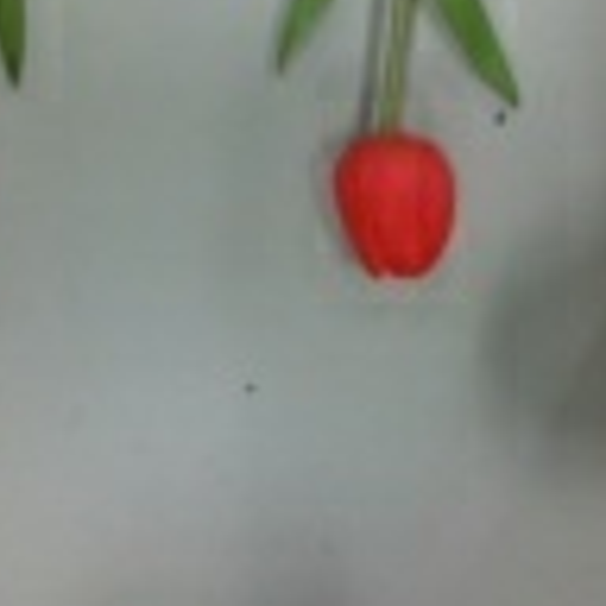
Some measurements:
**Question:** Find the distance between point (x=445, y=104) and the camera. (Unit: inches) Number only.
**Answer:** 11.7

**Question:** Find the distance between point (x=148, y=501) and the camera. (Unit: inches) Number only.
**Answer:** 13.6

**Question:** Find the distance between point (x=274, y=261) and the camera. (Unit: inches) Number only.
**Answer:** 12.4

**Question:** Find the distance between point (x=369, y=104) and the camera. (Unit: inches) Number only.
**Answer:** 11.7

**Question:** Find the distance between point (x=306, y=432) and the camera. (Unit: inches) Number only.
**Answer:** 13.2

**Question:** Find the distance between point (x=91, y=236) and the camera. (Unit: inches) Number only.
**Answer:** 12.3

